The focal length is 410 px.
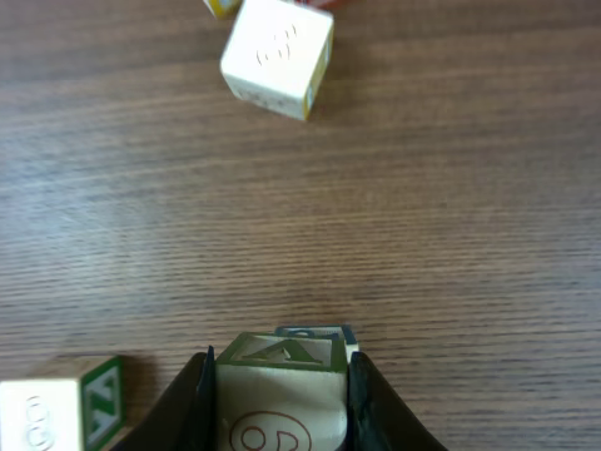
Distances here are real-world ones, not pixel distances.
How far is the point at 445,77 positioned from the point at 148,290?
14.8cm

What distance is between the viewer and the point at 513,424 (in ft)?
0.521

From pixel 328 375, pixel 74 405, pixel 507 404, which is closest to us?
pixel 328 375

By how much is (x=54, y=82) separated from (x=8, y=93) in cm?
2.2

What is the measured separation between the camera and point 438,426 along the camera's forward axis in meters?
0.159

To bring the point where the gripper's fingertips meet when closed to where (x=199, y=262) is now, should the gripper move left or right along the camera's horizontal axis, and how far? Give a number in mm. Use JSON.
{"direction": "left", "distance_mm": 37}

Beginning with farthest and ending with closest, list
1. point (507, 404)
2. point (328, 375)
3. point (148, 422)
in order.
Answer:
1. point (507, 404)
2. point (328, 375)
3. point (148, 422)

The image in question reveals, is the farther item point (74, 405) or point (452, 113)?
point (452, 113)

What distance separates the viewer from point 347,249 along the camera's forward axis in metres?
0.163

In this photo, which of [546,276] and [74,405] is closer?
[74,405]

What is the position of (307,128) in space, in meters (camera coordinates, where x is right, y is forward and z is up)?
(0.003, 0.165, 0.039)

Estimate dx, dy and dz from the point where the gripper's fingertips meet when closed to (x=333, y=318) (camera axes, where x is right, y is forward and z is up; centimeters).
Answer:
(1.7, 6.7, -0.2)

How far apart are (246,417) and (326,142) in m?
0.111

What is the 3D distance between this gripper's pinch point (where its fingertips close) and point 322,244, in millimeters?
74

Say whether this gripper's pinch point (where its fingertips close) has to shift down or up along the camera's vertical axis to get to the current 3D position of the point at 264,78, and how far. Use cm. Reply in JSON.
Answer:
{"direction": "up", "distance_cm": 8.4}

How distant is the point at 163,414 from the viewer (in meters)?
0.064

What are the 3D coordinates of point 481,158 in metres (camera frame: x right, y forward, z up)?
(0.071, 0.162, 0.026)

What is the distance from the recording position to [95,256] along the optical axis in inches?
6.53

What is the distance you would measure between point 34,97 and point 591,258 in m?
0.237

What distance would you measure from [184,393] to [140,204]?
113mm

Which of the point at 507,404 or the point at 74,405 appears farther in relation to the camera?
the point at 507,404

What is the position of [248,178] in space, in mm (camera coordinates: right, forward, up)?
(-21, 165, 19)

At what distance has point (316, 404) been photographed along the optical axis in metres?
0.086

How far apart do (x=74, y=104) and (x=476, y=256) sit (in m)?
0.177

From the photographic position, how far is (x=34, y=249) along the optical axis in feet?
0.547

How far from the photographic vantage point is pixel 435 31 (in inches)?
6.49

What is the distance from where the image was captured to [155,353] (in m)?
0.164
